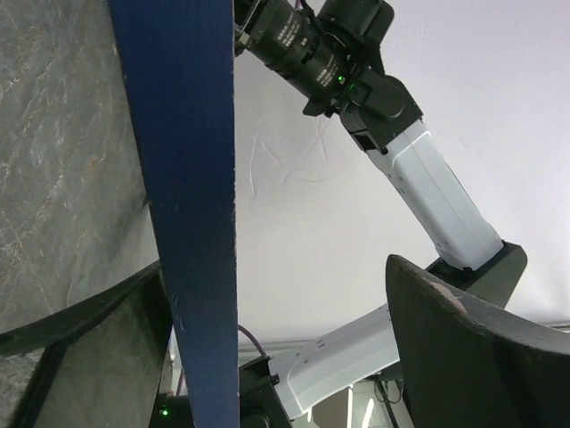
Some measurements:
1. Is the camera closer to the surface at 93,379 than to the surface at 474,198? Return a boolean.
true
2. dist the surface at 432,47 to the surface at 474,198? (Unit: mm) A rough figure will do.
290 mm
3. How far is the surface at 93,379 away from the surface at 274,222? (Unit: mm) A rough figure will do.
593 mm
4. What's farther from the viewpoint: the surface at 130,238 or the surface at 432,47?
the surface at 432,47
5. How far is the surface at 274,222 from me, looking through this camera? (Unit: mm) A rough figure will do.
672 mm
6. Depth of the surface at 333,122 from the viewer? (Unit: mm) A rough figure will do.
592 mm
